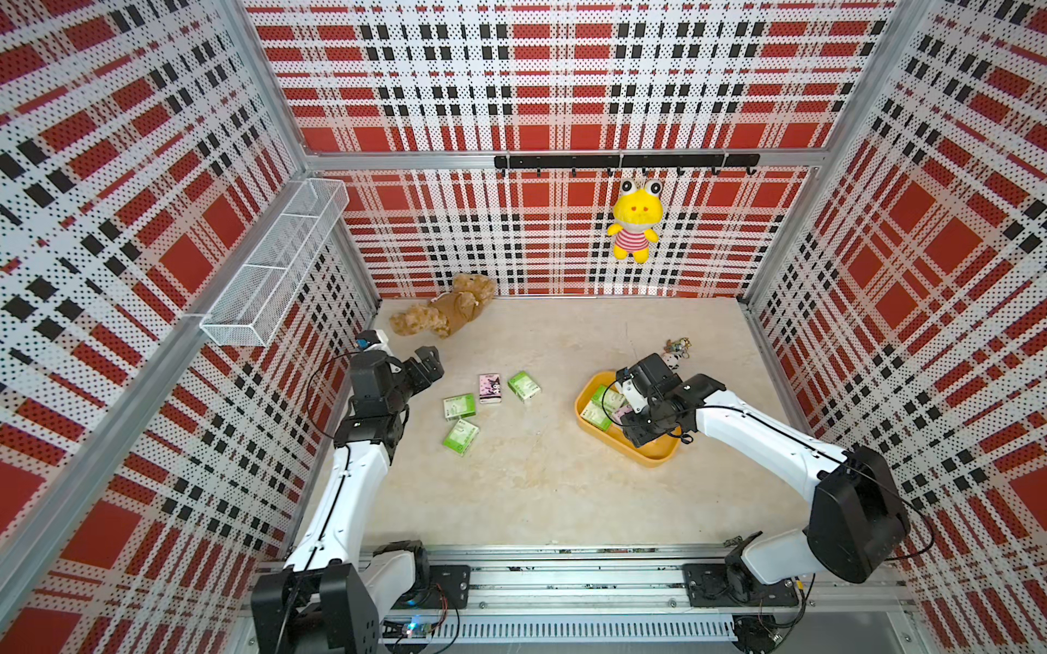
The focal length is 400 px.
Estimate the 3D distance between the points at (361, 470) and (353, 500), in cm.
4.6
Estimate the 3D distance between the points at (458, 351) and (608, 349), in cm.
42.0
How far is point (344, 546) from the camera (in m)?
0.43
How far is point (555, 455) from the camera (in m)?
0.92
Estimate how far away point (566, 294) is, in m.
1.29
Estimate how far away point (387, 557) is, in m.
0.63
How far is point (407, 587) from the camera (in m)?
0.62
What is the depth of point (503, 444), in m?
0.94
